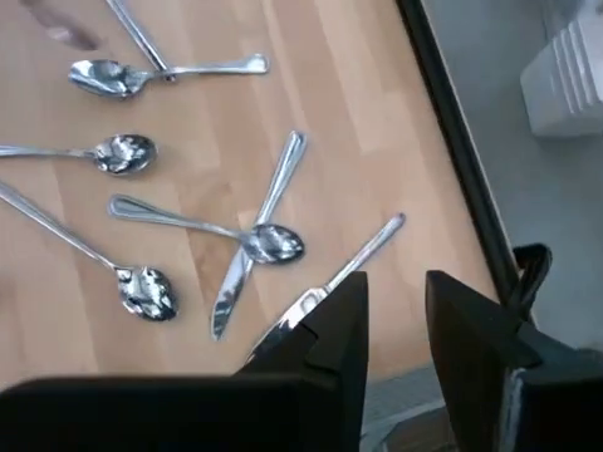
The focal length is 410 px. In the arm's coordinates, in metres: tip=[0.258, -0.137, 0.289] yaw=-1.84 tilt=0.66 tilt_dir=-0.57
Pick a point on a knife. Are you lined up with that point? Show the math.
Knife: pixel (236, 279)
Spot straight below the gripper: (297, 323)
Gap right in the picture ≈ -0.058 m
Gap up in the picture ≈ 0.038 m
Picture right, in the arm's axes = (cos(yaw), sin(yaw)) = (cos(-1.84), sin(-1.84)) = (-0.266, -0.964)
Picture up, in the arm's axes = (-sin(yaw), cos(yaw)) = (0.964, -0.266)
Move = gap right * picture right + gap up * picture up = -0.058 * (-0.266, -0.964) + 0.038 * (0.964, -0.266) = (0.052, 0.046) m
Goal = tip + move = (0.258, -0.137) + (0.052, 0.046) = (0.310, -0.091) m
Length of the move = sqrt(0.052^2 + 0.046^2) = 0.069 m
Lined up (within 0.02 m)? 0.069 >= 0.02, so no
